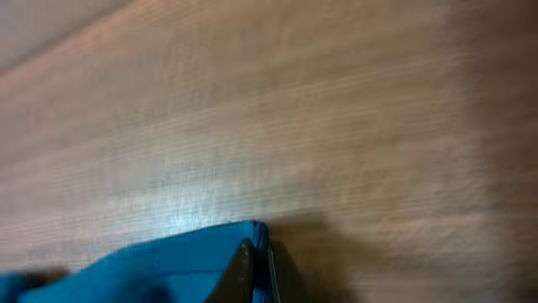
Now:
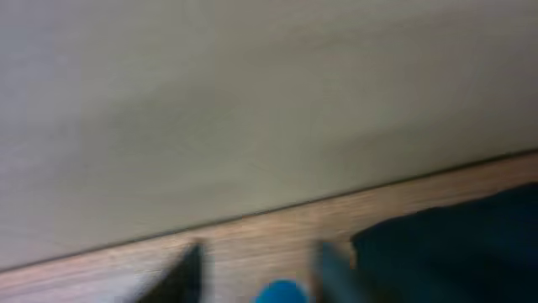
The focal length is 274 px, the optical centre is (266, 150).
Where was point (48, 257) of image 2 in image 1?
[26, 47]
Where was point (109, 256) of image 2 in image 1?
[96, 30]
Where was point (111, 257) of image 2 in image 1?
[99, 32]
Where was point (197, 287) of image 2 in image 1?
on the gripper
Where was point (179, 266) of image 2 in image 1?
on the gripper
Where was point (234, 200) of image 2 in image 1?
out of view
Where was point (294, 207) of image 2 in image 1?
out of view
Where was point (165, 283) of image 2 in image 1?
on the gripper
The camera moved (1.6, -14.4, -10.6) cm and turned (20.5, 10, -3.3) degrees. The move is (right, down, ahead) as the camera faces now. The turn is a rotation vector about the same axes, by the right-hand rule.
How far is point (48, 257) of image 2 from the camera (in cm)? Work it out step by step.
In image 1: (26, 47)
Lens distortion: small
Without the rotation = (26, 47) rotated by (-20.5, -10, 3.3) degrees = (-43, 125)
Disparity in y = 125 - 257 = -132 px
Pixels from centre = 125 - 150 = -25 px
Depth = (focal length × move down - pixels from centre × move ahead) / disparity = (274 × (-14.4) - (-25) × (-10.6)) / (-132) = (-3945.6 - 265) / (-132) = -4210.6 / (-132) = 31.9 cm
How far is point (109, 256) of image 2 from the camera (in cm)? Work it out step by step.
In image 1: (96, 30)
Lens distortion: small
Without the rotation = (96, 30) rotated by (-20.5, -10, 3.3) degrees = (48, 116)
Disparity in y = 116 - 256 = -140 px
Pixels from centre = 116 - 150 = -34 px
Depth = (focal length × move down - pixels from centre × move ahead) / disparity = (274 × (-14.4) - (-34) × (-10.6)) / (-140) = (-3945.6 - 360.4) / (-140) = -4306 / (-140) = 30.8 cm
